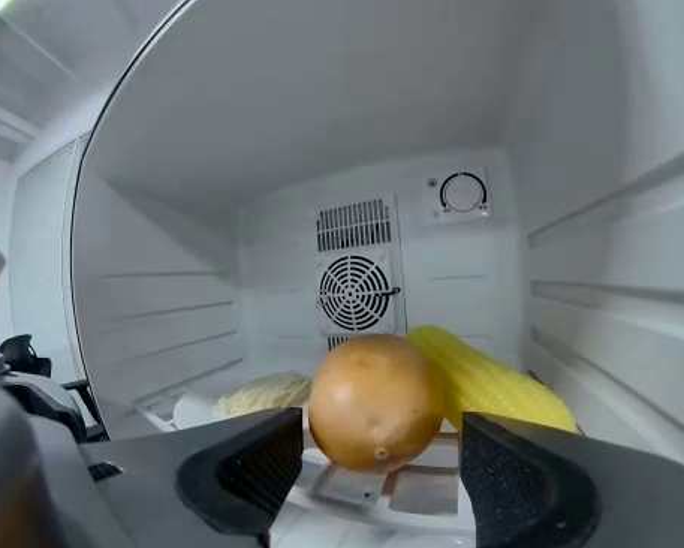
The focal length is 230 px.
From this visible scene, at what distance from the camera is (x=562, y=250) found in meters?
0.103

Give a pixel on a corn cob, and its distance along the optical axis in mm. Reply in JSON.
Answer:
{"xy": [496, 375], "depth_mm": 92}

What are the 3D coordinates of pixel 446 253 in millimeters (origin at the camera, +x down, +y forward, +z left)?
(-21, 204, -100)

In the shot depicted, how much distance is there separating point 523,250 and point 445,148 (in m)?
0.122

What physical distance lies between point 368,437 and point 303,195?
26.3 cm

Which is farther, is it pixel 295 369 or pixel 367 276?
pixel 295 369

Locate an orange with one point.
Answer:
[376, 403]

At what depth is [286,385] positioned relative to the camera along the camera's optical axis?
0.175m

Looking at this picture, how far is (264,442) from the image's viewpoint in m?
0.057

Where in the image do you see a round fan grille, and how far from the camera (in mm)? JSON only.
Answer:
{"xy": [356, 292], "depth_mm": 234}

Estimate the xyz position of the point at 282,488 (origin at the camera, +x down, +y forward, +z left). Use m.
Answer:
(0.076, 0.060, 0.025)

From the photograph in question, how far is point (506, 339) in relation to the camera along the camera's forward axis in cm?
17.4

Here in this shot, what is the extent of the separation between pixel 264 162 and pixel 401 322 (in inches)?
8.41

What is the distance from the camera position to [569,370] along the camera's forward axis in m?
0.086

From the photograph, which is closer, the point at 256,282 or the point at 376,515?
the point at 376,515

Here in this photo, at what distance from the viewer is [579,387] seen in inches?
2.88

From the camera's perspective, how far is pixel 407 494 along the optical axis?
0.224 ft

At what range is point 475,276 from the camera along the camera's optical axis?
0.628 feet

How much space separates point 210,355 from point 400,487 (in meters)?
0.265

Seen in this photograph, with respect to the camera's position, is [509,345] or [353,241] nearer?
[509,345]
